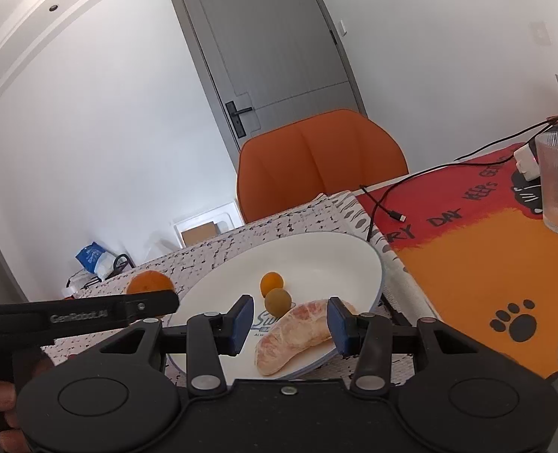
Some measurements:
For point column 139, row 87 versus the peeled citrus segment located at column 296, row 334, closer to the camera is the peeled citrus segment located at column 296, row 334.
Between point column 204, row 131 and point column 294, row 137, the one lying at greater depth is point column 204, row 131.
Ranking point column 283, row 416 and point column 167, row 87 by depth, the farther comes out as point column 167, row 87.
